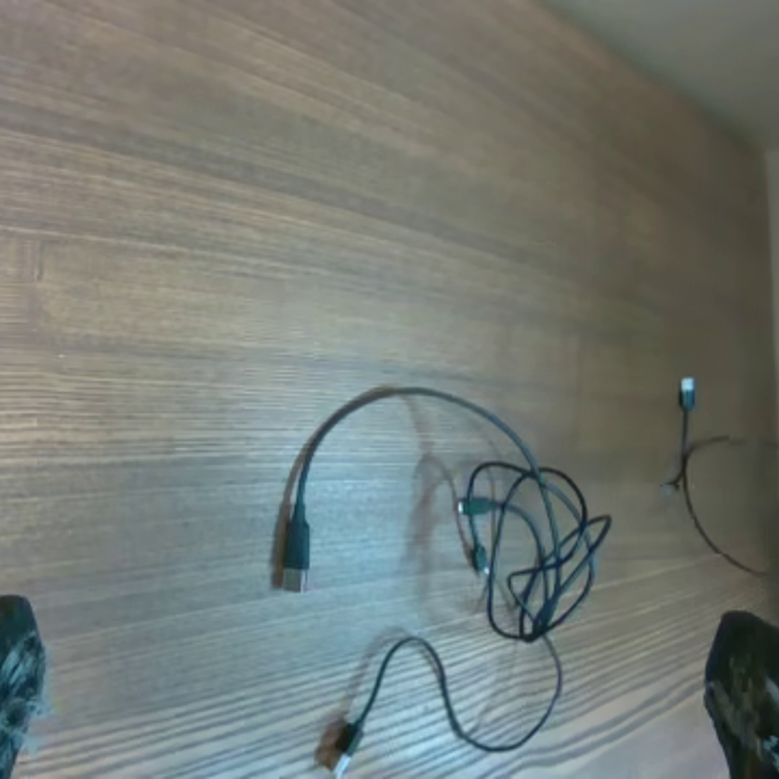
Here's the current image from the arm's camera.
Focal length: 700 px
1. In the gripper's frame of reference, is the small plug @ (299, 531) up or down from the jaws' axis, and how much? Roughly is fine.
Down by 0.18 m.
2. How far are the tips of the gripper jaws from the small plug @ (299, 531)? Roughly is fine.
0.31 m.
